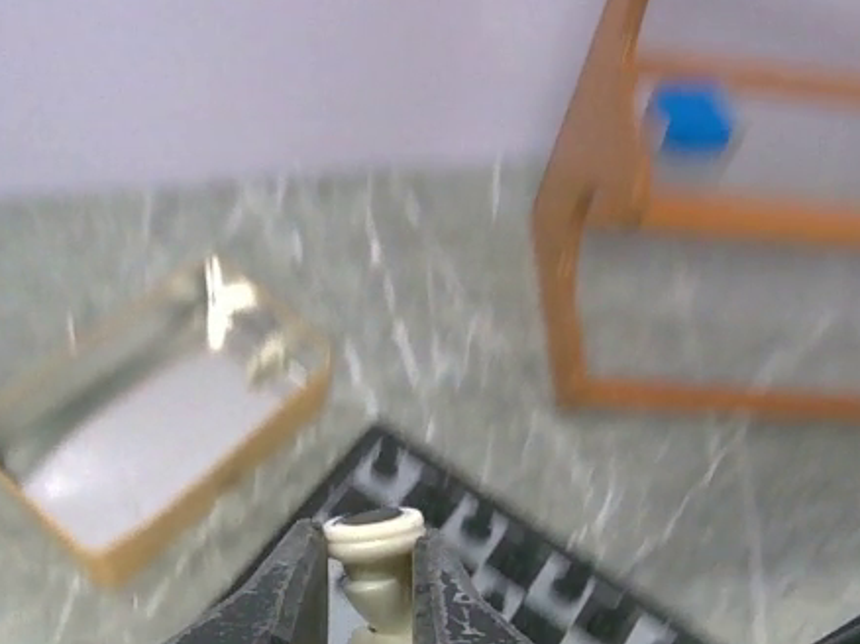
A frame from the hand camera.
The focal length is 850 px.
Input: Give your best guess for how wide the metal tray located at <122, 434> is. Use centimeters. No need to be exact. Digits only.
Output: 21
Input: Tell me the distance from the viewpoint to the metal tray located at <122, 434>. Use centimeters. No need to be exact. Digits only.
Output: 54
